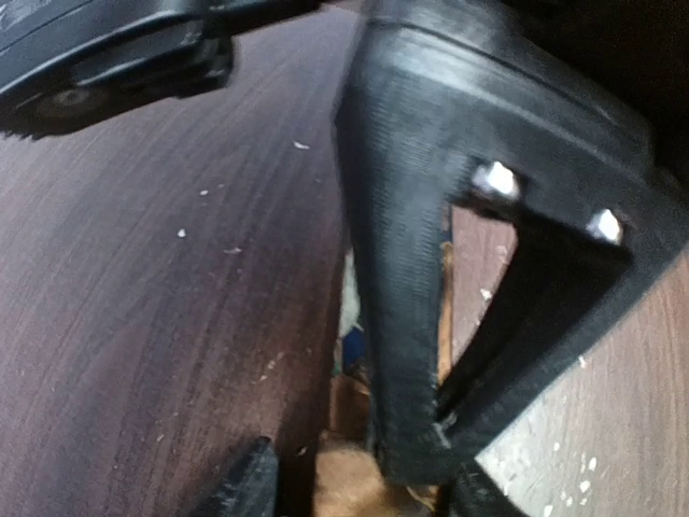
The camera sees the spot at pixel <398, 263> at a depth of 4.6 centimetres.
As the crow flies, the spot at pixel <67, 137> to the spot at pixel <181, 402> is 18.2 centimetres.
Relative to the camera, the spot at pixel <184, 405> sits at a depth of 10.2 centimetres.
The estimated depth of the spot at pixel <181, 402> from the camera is 10.2 centimetres.
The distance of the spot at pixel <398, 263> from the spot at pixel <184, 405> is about 9.3 centimetres.
